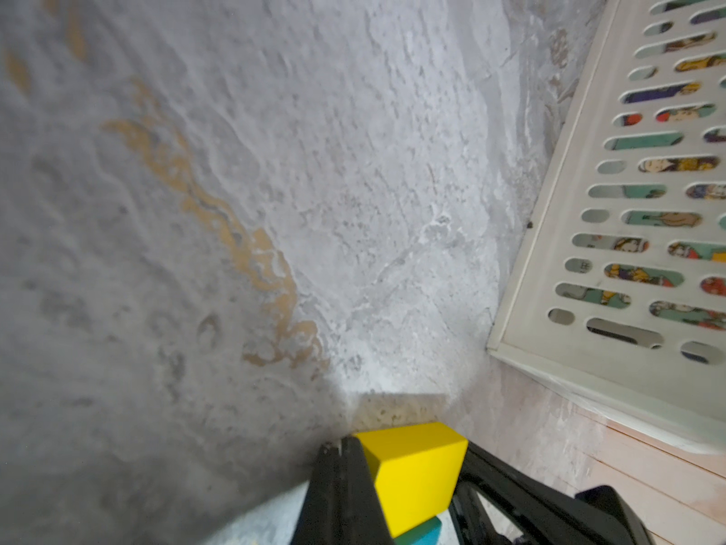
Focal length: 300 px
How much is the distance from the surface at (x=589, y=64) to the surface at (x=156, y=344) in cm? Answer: 23.9
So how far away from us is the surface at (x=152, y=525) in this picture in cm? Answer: 6.2
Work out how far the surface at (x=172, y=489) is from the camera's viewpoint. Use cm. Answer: 6.4
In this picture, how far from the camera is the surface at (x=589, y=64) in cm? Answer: 18.1
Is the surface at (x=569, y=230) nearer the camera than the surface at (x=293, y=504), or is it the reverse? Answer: surface at (x=293, y=504)
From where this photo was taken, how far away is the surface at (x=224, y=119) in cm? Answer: 5.9
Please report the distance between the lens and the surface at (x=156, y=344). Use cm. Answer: 5.7
